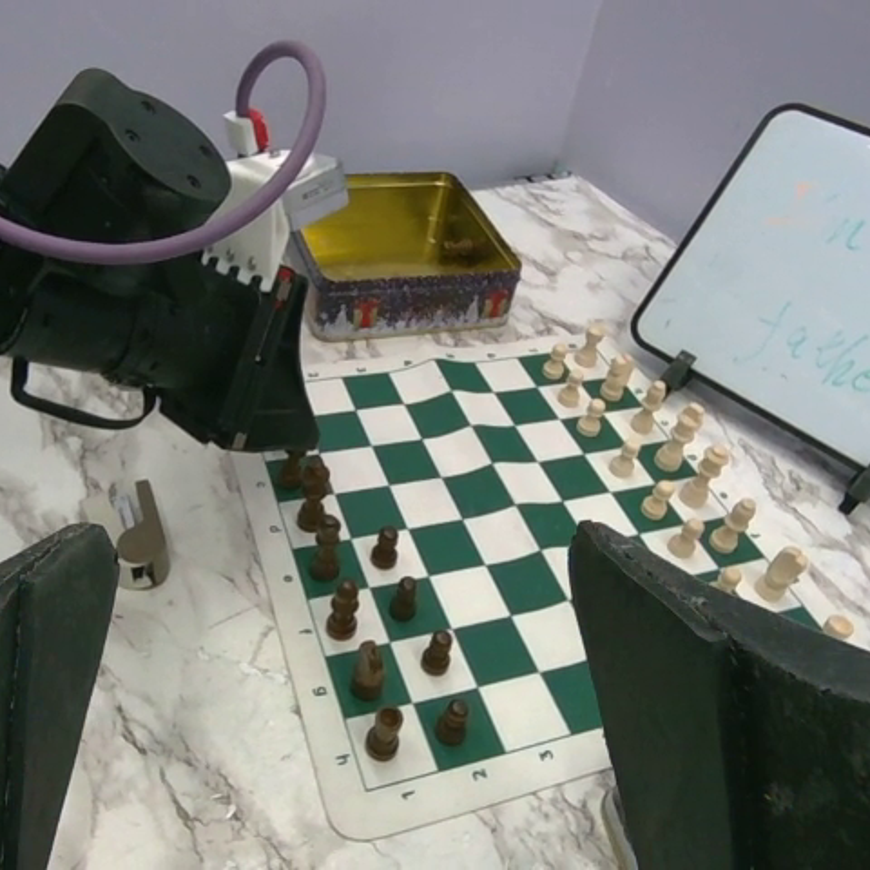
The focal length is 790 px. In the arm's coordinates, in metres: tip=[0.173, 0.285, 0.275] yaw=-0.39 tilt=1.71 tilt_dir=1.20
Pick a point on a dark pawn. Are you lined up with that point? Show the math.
Dark pawn: pixel (455, 715)
Spot straight below the gripper: below the image
Gap right in the image ≈ 0.077 m
Gap up in the image ≈ 0.096 m
Image right, in the arm's axes = (cos(yaw), sin(yaw)) = (cos(-0.39), sin(-0.39)) = (0.925, -0.380)
Image up, in the arm's axes = (-sin(yaw), cos(yaw)) = (0.380, 0.925)
Move = gap right · image right + gap up · image up = 0.077 · (0.925, -0.380) + 0.096 · (0.380, 0.925) = (0.108, 0.060) m
New position = tip + move = (0.173, 0.285) + (0.108, 0.060) = (0.281, 0.345) m
Distance to move = √(0.108² + 0.060²) = 0.124 m
Lined up (within 0.02 m)? 0.124 ≥ 0.02, so no
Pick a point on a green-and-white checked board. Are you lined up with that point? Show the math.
Green-and-white checked board: pixel (466, 466)
Spot straight below the gripper: below the image
Gap right in the image ≈ 0.103 m
Gap up in the image ≈ 0.288 m
Image right, in the arm's axes = (cos(yaw), sin(yaw)) = (cos(-0.39), sin(-0.39)) = (0.925, -0.380)
Image up, in the arm's axes = (-sin(yaw), cos(yaw)) = (0.380, 0.925)
Move = gap right · image right + gap up · image up = 0.103 · (0.925, -0.380) + 0.288 · (0.380, 0.925) = (0.205, 0.227) m
New position = tip + move = (0.173, 0.285) + (0.205, 0.227) = (0.378, 0.512) m
Distance to move = √(0.205² + 0.227²) = 0.306 m
Lined up (within 0.02 m)? 0.306 ≥ 0.02, so no
